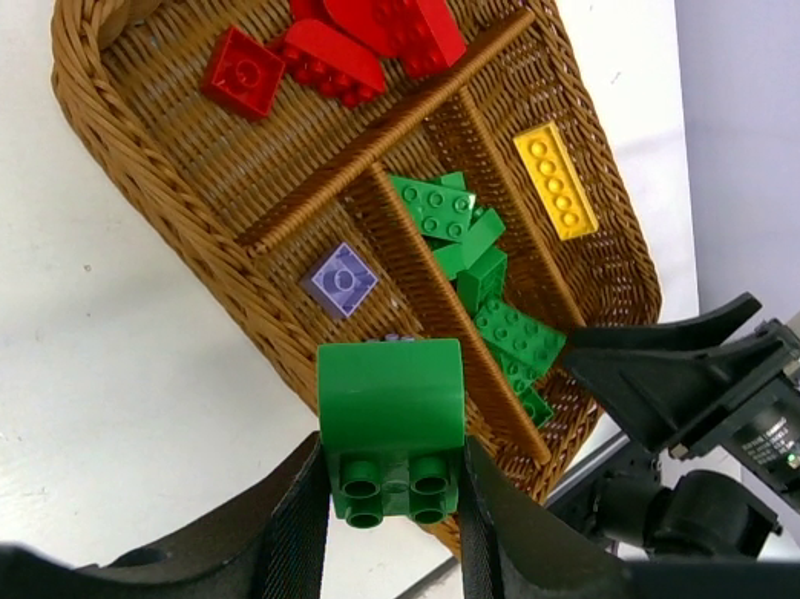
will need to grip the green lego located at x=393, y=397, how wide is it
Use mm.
31 millimeters
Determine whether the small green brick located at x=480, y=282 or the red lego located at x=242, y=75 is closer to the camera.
the red lego
